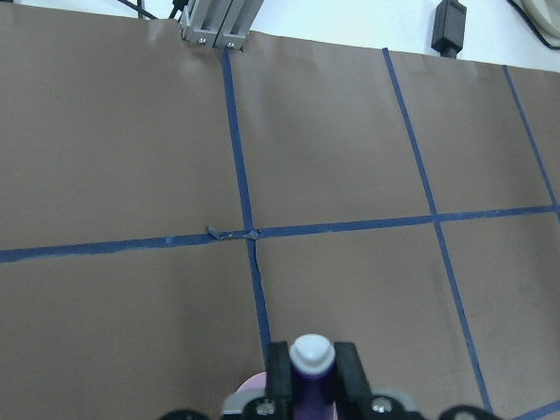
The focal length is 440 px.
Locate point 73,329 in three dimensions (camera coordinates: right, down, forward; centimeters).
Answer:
(-16.2, 9.4, 34.4)

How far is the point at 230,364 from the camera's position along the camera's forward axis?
384 millimetres

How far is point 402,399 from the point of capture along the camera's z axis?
0.377 feet

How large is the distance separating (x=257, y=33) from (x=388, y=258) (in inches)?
11.81

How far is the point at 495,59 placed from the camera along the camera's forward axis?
32.77 inches

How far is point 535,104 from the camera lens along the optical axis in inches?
27.69

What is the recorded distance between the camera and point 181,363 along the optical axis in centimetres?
36.8

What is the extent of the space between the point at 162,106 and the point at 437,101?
37.9 centimetres

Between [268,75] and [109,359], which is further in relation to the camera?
[268,75]

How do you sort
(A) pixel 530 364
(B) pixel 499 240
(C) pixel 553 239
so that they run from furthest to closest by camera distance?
1. (C) pixel 553 239
2. (B) pixel 499 240
3. (A) pixel 530 364

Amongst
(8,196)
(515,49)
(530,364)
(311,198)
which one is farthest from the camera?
(515,49)

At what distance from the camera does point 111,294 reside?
36.3cm

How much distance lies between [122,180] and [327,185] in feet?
0.70

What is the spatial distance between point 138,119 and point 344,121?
0.785ft

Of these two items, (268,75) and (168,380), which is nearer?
(168,380)

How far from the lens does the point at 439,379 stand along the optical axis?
0.47 metres

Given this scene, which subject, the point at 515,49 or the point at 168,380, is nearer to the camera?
the point at 168,380

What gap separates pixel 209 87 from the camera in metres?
0.47

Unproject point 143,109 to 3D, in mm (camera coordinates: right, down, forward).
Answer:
(-133, -97, 427)

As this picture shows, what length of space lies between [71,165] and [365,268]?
0.30m

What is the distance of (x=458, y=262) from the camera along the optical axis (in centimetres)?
53.0

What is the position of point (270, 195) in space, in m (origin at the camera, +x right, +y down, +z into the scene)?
(-0.010, -0.015, 0.455)
